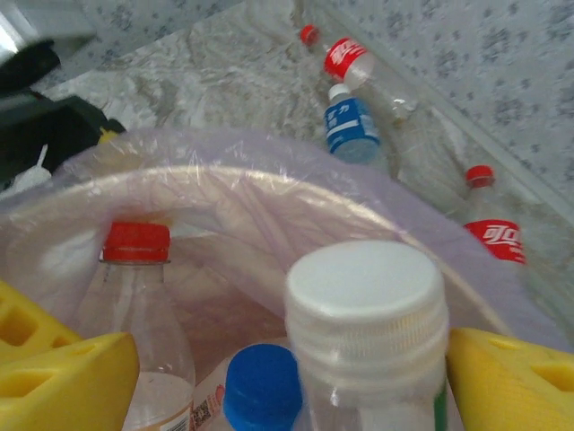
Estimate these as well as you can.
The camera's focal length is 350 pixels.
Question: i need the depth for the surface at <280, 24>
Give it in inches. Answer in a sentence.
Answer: The surface at <280, 24> sits 25.4 inches from the camera.

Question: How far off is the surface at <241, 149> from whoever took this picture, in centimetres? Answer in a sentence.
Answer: The range from the camera to the surface at <241, 149> is 13.8 centimetres.

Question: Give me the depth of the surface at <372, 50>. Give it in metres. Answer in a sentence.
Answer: From the lens, the surface at <372, 50> is about 0.607 metres away.

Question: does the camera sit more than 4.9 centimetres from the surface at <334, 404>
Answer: yes

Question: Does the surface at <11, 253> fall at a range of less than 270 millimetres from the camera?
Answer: yes

